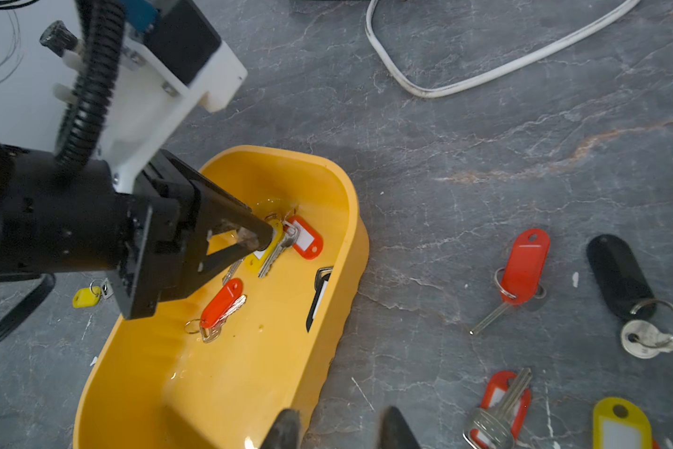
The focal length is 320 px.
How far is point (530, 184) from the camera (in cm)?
22.4
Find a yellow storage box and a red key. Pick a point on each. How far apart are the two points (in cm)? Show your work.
Yellow storage box: at (183, 402), depth: about 26.9 cm
Red key: at (230, 292), depth: about 28.8 cm
Offset across the image: about 9.1 cm
Depth offset = 28.8 - 26.9 = 1.9 cm
Straight-line distance = sqrt(offset across the image^2 + depth offset^2) = sqrt(9.1^2 + 1.9^2) = 9.3 cm
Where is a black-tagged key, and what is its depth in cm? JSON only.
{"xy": [622, 282], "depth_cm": 18.1}
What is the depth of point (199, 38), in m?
0.16
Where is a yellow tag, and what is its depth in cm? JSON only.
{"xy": [622, 429], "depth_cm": 15.8}
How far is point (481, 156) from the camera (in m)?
0.25
